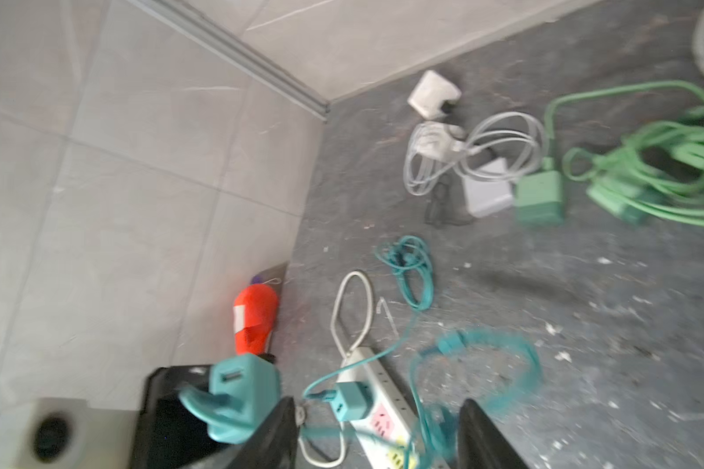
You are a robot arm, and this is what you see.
Suppose the white power strip seen at (391,420) gets carried past the teal charger seen at (238,400) to its far side. Would it go left or right across the image?
Options: left | right
left
If the teal charger seen at (238,400) and the white power strip seen at (391,420) were swept rightward together in the camera's view, which of the white power strip seen at (391,420) or the teal charger seen at (238,400) would be at the back, liable to be bumped from behind?
Options: the teal charger | the white power strip
the teal charger
If the white power strip seen at (391,420) and the teal charger seen at (238,400) were towed in a line straight toward the camera, would the white power strip seen at (391,420) be in front?
Options: no | yes
no
